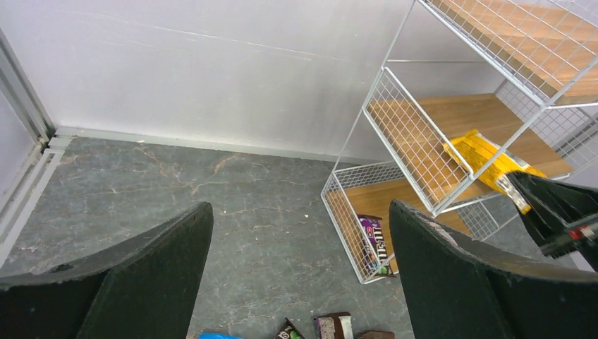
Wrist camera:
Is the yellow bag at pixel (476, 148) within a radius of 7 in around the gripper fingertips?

no

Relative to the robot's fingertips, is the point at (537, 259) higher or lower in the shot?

lower

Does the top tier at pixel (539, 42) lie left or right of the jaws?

right

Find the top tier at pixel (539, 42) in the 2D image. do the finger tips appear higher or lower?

lower

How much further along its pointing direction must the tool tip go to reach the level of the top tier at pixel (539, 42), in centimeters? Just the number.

16.5

